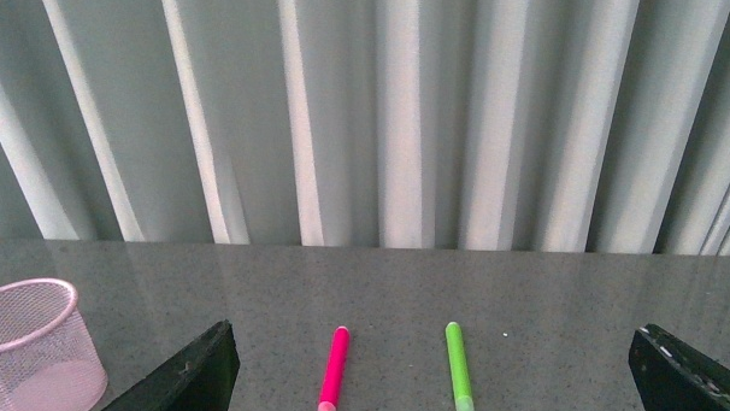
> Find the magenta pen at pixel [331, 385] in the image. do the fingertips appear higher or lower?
The fingertips are higher in the image.
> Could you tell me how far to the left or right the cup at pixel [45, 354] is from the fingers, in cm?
Roughly 27.1 cm to the left.
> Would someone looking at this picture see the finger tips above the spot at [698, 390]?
Yes.
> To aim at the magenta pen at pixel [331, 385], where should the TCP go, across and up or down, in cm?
5.7 cm to the left and 26.3 cm down to line up with the magenta pen at pixel [331, 385].
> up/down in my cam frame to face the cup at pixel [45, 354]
Down, as the camera sees it.
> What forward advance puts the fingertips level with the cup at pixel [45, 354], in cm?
About 19.1 cm.
